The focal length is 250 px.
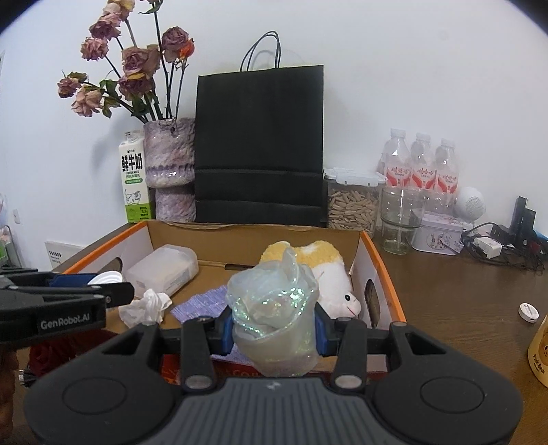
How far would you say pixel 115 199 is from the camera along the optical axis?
0.692 meters

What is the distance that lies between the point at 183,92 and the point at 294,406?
0.676m

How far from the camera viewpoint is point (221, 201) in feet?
1.642

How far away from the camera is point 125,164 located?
522 mm

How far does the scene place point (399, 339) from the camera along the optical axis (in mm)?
75

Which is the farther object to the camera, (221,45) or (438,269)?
(221,45)

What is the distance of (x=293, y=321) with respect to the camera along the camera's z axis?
0.371ft

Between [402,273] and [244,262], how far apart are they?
24.8 cm

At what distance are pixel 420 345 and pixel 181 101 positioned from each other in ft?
2.213

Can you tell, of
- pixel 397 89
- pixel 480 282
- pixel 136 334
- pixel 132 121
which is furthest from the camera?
pixel 132 121

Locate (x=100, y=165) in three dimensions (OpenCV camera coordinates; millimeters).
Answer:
(-568, -265, 656)

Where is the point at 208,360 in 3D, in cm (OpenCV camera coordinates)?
(-1.9, 3.3, 6.6)

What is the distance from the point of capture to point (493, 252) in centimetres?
39.7

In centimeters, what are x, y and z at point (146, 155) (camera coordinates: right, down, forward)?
(-28.9, -20.5, 49.2)

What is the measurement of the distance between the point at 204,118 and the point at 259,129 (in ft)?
0.381

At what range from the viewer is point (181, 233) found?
0.372m

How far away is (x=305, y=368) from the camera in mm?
121

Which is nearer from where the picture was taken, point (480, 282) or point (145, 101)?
point (480, 282)

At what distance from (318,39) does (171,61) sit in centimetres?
32.1

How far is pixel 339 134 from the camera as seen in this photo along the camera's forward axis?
20.02 inches

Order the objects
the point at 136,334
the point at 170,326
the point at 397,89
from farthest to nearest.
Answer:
the point at 397,89
the point at 170,326
the point at 136,334

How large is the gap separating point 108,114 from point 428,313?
68.9 cm

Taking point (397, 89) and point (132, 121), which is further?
point (132, 121)
